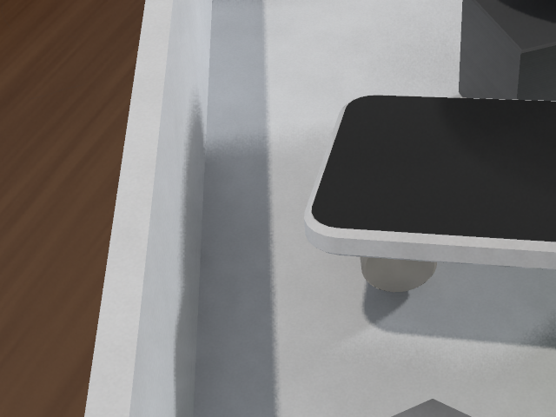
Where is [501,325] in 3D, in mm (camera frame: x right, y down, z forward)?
(64, 33, 290)

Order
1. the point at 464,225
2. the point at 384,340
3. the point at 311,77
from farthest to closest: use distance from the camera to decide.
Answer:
1. the point at 311,77
2. the point at 384,340
3. the point at 464,225

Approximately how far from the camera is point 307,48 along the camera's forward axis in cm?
41.1

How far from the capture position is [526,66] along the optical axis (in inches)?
12.68

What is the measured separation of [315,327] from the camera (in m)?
0.295

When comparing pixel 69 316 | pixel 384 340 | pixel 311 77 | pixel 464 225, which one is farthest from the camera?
pixel 311 77

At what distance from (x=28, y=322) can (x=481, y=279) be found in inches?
5.45

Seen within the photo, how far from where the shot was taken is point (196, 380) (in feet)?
0.930

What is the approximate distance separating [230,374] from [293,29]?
7.30 inches

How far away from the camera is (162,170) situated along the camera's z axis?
25.3 cm

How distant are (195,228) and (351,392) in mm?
73

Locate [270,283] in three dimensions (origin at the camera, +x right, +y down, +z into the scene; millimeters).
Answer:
(-2, 23, 310)

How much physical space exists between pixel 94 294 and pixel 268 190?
0.069 metres

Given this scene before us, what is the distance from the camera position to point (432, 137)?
11.10 inches

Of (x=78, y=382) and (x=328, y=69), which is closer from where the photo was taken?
(x=78, y=382)

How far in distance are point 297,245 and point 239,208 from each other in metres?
0.028

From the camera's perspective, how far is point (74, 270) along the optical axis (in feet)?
1.070

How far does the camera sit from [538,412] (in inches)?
10.47

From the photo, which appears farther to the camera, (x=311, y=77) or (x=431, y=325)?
(x=311, y=77)

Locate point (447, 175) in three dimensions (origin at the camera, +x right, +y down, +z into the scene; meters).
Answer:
(0.044, -0.009, 0.265)

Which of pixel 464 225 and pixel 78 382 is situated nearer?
pixel 464 225

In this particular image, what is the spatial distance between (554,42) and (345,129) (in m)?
0.081

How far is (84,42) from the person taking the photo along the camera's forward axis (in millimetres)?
434
